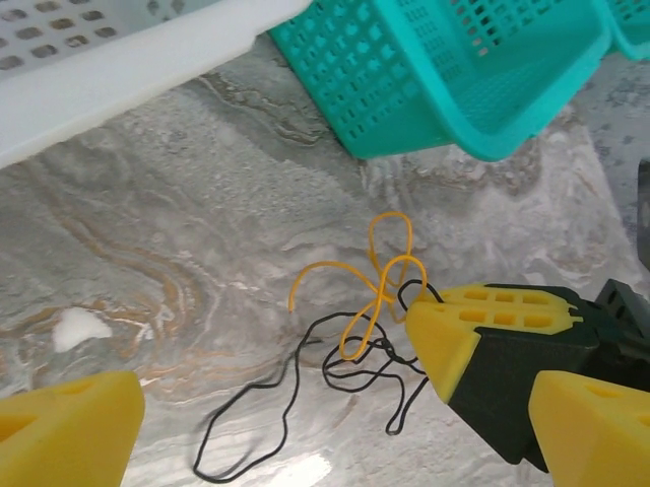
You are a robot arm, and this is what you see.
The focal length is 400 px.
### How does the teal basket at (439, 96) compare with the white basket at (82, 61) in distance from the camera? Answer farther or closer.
farther

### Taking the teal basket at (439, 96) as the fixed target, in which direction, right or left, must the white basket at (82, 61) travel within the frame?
right

